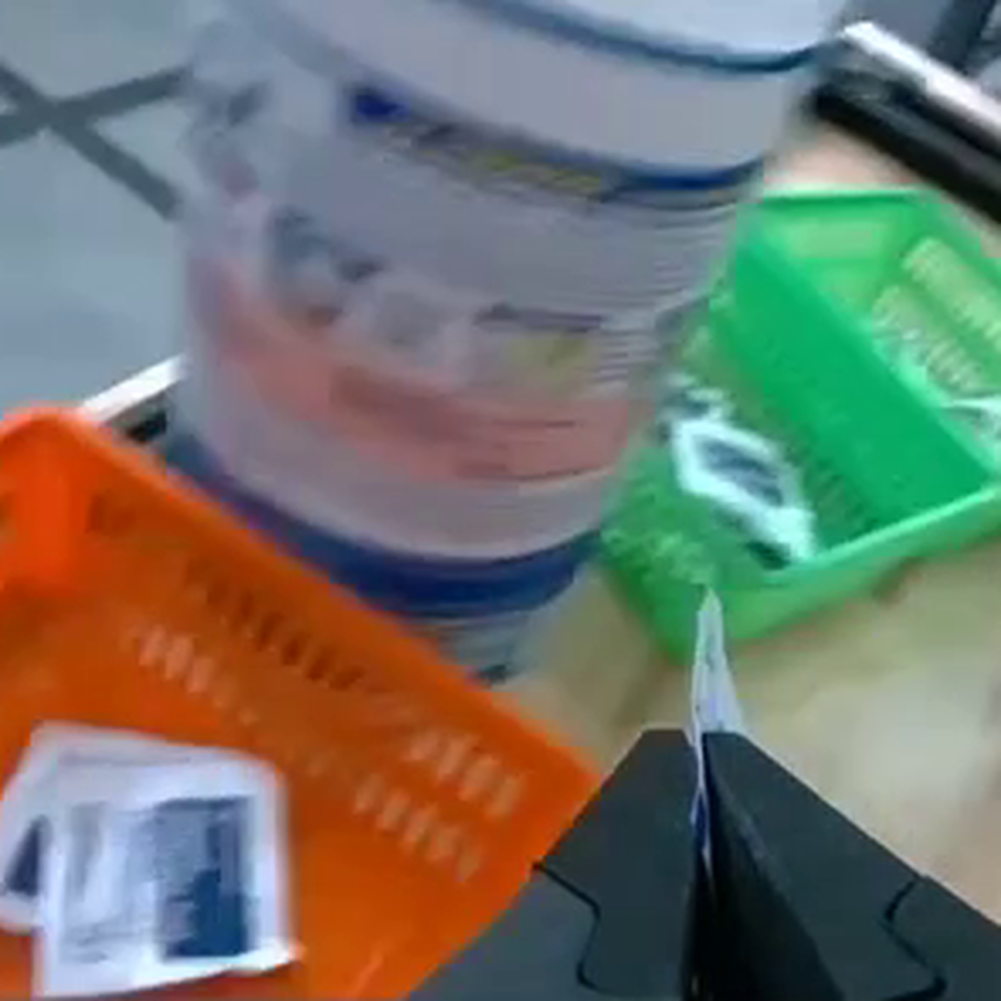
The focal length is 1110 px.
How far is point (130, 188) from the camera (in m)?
1.75
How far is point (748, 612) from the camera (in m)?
0.31
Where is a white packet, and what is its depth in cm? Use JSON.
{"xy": [167, 914], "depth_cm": 22.8}
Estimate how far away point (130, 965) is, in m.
0.22
